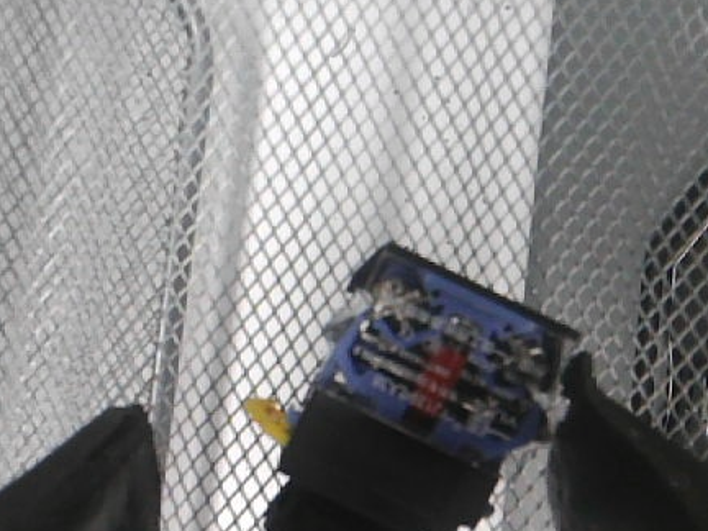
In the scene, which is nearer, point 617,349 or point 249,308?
point 617,349

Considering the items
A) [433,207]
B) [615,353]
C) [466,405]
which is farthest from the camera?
[433,207]

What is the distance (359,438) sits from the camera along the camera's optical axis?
121 mm

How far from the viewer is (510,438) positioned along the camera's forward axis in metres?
0.120

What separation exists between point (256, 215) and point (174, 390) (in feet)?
0.195

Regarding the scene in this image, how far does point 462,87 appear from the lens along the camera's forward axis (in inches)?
9.54

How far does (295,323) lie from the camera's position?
0.801 feet

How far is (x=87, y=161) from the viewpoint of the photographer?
25.1 centimetres

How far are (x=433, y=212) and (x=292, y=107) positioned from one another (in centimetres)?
5.4

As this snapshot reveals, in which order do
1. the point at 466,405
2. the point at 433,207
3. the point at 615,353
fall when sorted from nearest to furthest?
the point at 466,405
the point at 615,353
the point at 433,207

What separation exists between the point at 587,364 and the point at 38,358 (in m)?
0.178

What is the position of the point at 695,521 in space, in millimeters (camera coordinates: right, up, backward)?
(32, -24, -77)

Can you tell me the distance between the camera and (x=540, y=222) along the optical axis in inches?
9.40

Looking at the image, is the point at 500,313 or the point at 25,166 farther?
the point at 25,166

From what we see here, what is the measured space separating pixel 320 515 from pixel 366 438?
0.54 inches

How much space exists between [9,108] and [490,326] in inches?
7.61

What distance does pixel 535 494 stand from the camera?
9.03 inches

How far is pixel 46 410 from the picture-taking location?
24.5 cm

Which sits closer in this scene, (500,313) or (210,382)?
(500,313)

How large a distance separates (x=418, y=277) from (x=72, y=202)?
0.537ft

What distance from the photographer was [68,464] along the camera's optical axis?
0.092 metres

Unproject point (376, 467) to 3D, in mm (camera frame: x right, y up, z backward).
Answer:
(3, -30, -121)

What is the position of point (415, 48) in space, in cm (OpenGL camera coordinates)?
(1.9, 6.6, -24.4)
